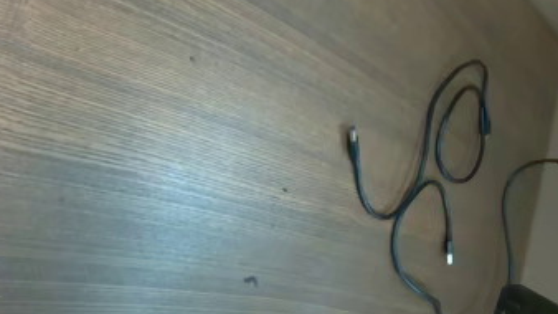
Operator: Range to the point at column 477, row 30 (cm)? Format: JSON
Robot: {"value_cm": 71.6}
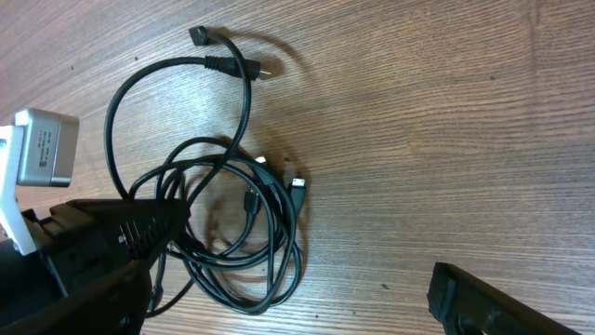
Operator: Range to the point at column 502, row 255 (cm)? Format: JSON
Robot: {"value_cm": 21.1}
